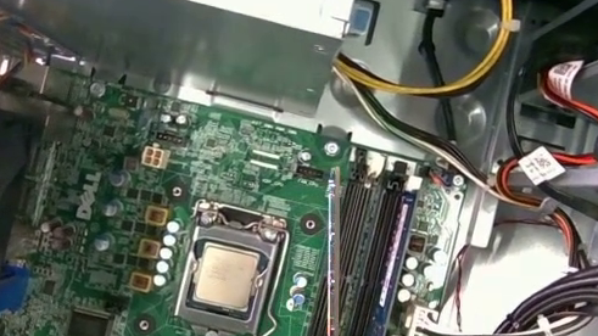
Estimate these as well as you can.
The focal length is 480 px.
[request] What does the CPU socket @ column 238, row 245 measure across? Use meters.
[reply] 0.049 m
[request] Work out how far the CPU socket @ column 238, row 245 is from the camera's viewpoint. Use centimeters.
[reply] 26.0 cm
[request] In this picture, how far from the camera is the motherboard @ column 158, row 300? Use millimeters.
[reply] 264 mm
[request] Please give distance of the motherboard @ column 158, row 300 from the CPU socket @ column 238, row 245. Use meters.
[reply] 0.054 m
